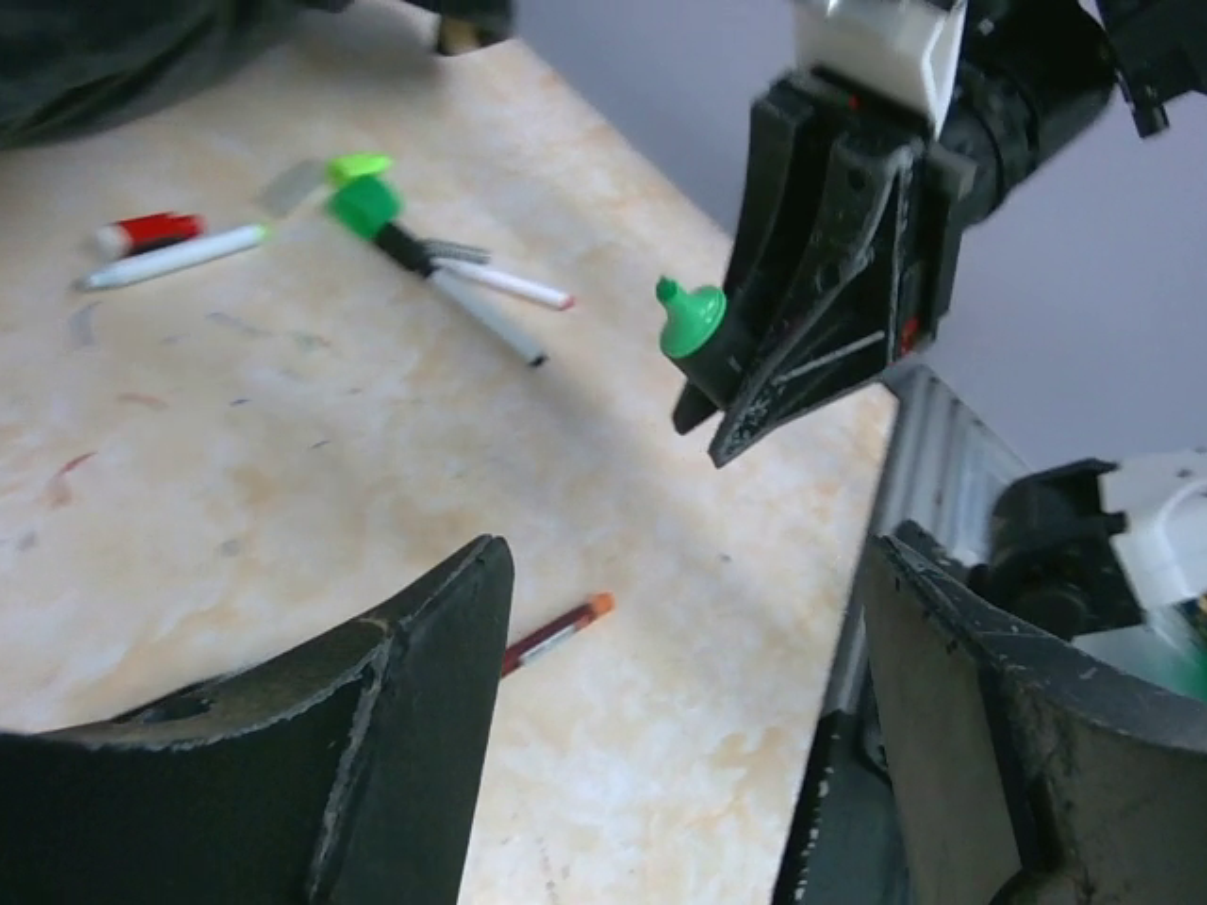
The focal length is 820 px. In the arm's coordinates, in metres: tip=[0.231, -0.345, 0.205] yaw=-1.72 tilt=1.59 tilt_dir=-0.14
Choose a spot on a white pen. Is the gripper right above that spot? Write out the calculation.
White pen: pixel (214, 246)
Where the gripper would land: (363, 828)
Error right in the image ≈ -0.127 m
Error up in the image ≈ 0.210 m
Image right, in the arm's axes = (cos(yaw), sin(yaw)) = (cos(-1.72), sin(-1.72)) = (-0.149, -0.989)
Image up, in the arm's axes = (-sin(yaw), cos(yaw)) = (0.989, -0.149)
Move = error right × image right + error up × image up = -0.127 × (-0.149, -0.989) + 0.210 × (0.989, -0.149) = (0.227, 0.094) m
Goal = tip + move = (0.231, -0.345) + (0.227, 0.094) = (0.458, -0.251) m
Distance to move = √(0.227² + 0.094²) = 0.246 m
Lined up (within 0.02 m)? 0.246 ≥ 0.02, so no
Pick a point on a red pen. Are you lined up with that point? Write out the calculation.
Red pen: pixel (534, 645)
Where the gripper would land: (363, 828)
Error right in the image ≈ 0.050 m
Error up in the image ≈ 0.080 m
Image right, in the arm's axes = (cos(yaw), sin(yaw)) = (cos(-1.72), sin(-1.72)) = (-0.149, -0.989)
Image up, in the arm's axes = (-sin(yaw), cos(yaw)) = (0.989, -0.149)
Move = error right × image right + error up × image up = 0.050 × (-0.149, -0.989) + 0.080 × (0.989, -0.149) = (0.072, -0.061) m
Goal = tip + move = (0.231, -0.345) + (0.072, -0.061) = (0.303, -0.406) m
Distance to move = √(0.072² + (-0.061)²) = 0.094 m
Lined up (within 0.02 m)? 0.094 ≥ 0.02, so no
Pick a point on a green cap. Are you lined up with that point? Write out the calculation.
Green cap: pixel (696, 310)
Where the gripper would land: (363, 828)
Error right in the image ≈ 0.024 m
Error up in the image ≈ 0.117 m
Image right, in the arm's axes = (cos(yaw), sin(yaw)) = (cos(-1.72), sin(-1.72)) = (-0.149, -0.989)
Image up, in the arm's axes = (-sin(yaw), cos(yaw)) = (0.989, -0.149)
Move = error right × image right + error up × image up = 0.024 × (-0.149, -0.989) + 0.117 × (0.989, -0.149) = (0.112, -0.041) m
Goal = tip + move = (0.231, -0.345) + (0.112, -0.041) = (0.343, -0.386) m
Distance to move = √(0.112² + (-0.041)²) = 0.119 m
Lined up (within 0.02 m)? 0.119 ≥ 0.02, so no
